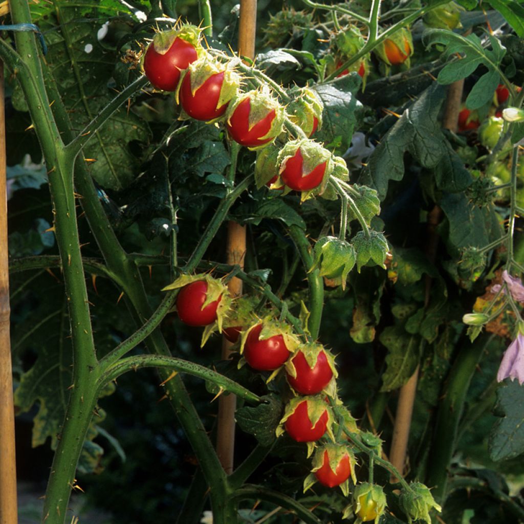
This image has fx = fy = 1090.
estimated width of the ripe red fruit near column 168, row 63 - 19 millimeters.
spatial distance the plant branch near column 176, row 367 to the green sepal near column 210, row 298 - 29 millimeters.
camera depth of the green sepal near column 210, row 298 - 411 millimeters.
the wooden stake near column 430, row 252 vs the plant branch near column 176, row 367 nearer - The plant branch.
